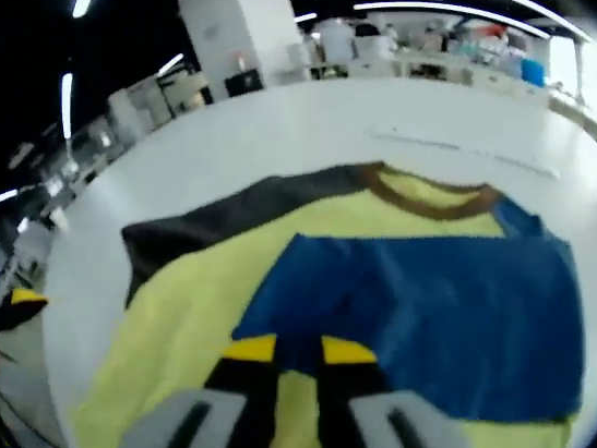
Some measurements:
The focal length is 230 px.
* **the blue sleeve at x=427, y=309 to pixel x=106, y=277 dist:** 349 mm
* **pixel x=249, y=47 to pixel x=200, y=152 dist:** 2253 mm
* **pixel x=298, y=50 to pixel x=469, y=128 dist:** 2320 mm
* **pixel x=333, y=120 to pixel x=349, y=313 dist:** 366 mm
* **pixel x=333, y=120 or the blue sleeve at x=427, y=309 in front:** the blue sleeve at x=427, y=309
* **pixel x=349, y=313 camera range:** 123 mm
